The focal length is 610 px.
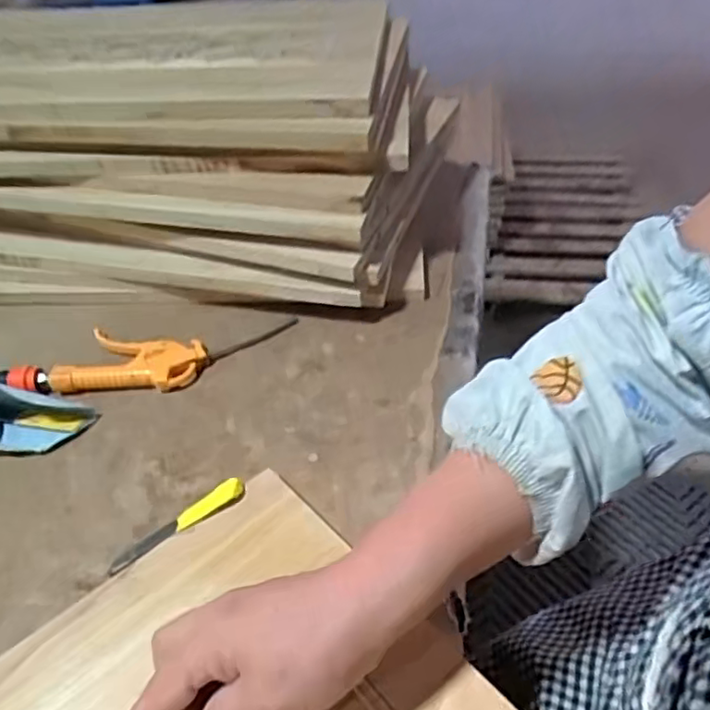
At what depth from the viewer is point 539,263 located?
1724 mm

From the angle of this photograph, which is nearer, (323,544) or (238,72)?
(323,544)

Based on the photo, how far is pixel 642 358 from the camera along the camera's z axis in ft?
1.003

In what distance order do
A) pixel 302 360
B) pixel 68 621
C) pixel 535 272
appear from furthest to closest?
pixel 535 272
pixel 302 360
pixel 68 621

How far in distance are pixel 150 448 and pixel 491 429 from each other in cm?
30.1

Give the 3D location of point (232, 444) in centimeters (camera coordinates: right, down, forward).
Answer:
(-10.0, 7.3, 50.0)

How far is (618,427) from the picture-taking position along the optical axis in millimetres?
300

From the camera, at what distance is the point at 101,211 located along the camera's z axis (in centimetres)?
58.2

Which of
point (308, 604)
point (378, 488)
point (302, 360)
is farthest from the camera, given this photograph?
point (302, 360)

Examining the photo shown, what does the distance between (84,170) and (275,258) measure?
202 mm

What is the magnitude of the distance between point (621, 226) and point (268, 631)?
5.972 ft

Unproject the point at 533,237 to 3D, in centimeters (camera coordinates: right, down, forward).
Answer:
(52.3, -34.5, 179.2)

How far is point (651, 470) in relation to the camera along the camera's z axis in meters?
0.315

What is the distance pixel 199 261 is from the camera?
608 mm

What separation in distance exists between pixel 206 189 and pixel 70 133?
13.7cm

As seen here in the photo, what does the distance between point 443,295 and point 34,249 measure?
0.425 m

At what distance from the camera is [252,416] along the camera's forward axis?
0.520m

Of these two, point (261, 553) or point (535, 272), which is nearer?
point (261, 553)

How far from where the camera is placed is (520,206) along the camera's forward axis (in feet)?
6.099

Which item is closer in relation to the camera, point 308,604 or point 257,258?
point 308,604

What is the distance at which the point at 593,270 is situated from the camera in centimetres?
167.6

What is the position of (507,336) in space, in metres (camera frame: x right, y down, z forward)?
(0.392, -0.046, 1.581)

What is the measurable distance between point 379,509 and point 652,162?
1857 millimetres
